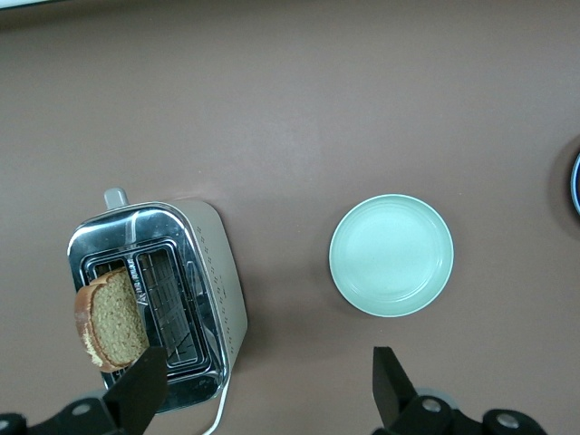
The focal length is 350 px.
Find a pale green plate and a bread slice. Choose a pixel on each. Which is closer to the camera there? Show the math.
Pale green plate: at (391, 256), depth: about 57.5 cm
Bread slice: at (113, 317), depth: about 38.7 cm
Compare the depths: 38.7 < 57.5
Answer: bread slice
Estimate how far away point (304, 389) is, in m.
0.601
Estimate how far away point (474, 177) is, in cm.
56.9
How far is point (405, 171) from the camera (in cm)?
56.9
